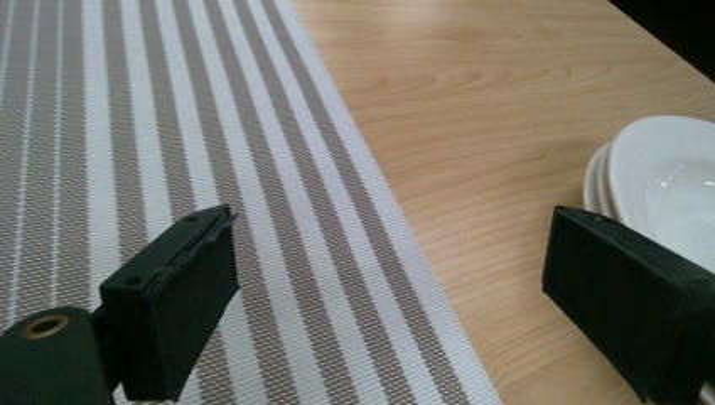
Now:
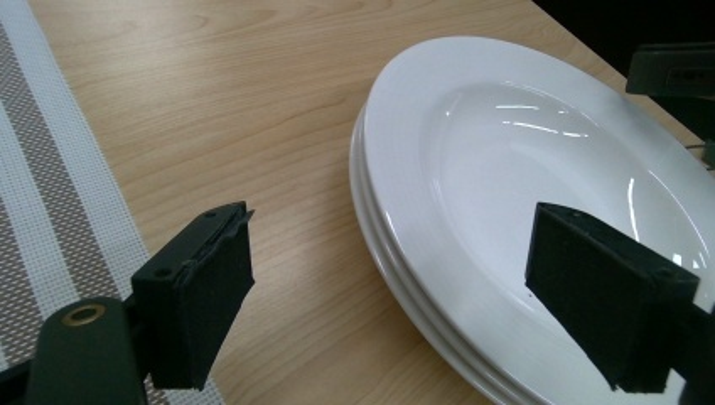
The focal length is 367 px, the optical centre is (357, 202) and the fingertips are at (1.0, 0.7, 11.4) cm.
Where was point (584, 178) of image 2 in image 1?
out of view
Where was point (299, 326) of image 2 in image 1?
[527, 339]
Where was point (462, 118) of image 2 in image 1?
[675, 190]
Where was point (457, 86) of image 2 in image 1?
[671, 158]
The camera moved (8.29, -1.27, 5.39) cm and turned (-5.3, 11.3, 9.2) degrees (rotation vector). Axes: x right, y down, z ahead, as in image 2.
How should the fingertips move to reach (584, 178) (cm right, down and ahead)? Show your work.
Match in image 1: out of view, so can't triangulate
Estimated depth ≈ 21.9 cm
Right of the camera = (x - centre x) · depth / focal length = (584 - 357) · 21.9 / 367 = 13.5 cm
Down from the camera = (y - centre y) · depth / focal length = (178 - 202) · 21.9 / 367 = -1.4 cm
Offset = (right, down, depth) - fingertips = (13.5, -1.4, 21.9) - (1.0, 0.7, 11.4) = (12.5, -2.1, 10.5) cm
Between the fingers? no
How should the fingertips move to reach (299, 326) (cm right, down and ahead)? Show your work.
Match in image 1: (527, 339)
Lens distortion: small
Without the rotation = (527, 339) rotated by (5.3, -11.3, -9.2) degrees = (457, 273)
Parallax in x = 457 - 299 = 158 px
Pixels from centre = 457 - 357 = 100 px
Depth = (focal length · move right - pixels from centre · move ahead) / parallax = (367 · 8.29 - 100 · 5.39) / 158 = (3042.43 - 539) / 158 = 2503.43 / 158 = 15.8 cm
Right of the camera = (x - centre x) · depth / focal length = (299 - 357) · 15.8 / 367 = -2.5 cm
Down from the camera = (y - centre y) · depth / focal length = (326 - 202) · 15.8 / 367 = 5.3 cm
Offset = (right, down, depth) - fingertips = (-2.5, 5.3, 15.8) - (1.0, 0.7, 11.4) = (-3.5, 4.6, 4.4) cm
Between the fingers? no
